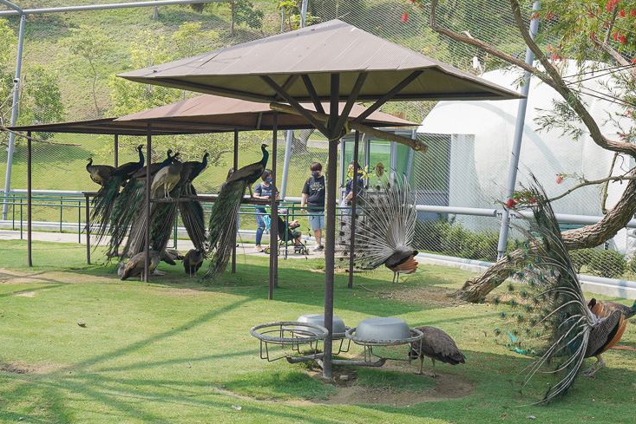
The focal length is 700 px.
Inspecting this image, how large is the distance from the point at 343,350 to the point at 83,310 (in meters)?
3.13

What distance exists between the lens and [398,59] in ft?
15.4

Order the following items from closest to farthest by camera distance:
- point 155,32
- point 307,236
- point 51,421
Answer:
point 51,421
point 307,236
point 155,32

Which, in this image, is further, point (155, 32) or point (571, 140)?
point (155, 32)

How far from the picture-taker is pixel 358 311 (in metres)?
8.09

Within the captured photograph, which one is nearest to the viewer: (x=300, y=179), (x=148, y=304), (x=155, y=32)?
(x=148, y=304)

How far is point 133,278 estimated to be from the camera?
33.4 ft

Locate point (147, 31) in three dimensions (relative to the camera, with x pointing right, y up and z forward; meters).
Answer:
(-7.98, 8.47, 32.24)

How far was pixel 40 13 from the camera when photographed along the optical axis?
15.7 metres

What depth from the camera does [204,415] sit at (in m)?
4.37

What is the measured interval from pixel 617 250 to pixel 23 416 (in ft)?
30.3

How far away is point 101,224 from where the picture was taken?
11.3m

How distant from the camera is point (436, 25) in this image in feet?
22.9

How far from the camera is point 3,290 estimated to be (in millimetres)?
8434

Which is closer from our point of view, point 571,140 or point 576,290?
point 576,290

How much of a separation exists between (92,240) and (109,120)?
238 inches

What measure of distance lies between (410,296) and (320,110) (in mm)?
4549

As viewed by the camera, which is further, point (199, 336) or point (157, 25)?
point (157, 25)

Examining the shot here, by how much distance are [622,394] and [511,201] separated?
1.89 metres

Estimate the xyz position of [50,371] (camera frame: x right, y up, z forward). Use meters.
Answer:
(-2.01, -1.20, 5.12)

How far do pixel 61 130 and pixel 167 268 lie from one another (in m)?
2.89

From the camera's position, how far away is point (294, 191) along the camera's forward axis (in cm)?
2676

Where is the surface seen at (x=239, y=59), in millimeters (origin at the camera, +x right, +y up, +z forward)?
(-589, 1136, 5148)
